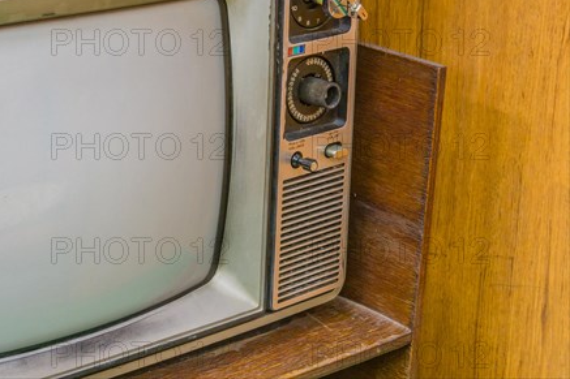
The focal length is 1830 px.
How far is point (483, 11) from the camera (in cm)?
206.0
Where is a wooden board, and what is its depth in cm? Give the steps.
Location: (391, 179)
Opposite edges: (386, 314), (399, 56)
Span in pixels = √((399 − 386)² + (314 − 56)²) = 258 px
Physical span ≈ 28.6 cm
Depth = focal length × physical span ÷ span in pixels = 1830 × 28.6 ÷ 258 = 202.9 cm
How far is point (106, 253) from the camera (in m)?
1.825
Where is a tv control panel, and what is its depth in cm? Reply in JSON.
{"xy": [315, 120], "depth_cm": 193.1}
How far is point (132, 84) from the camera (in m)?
1.792
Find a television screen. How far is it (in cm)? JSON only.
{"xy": [43, 177], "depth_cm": 175.5}
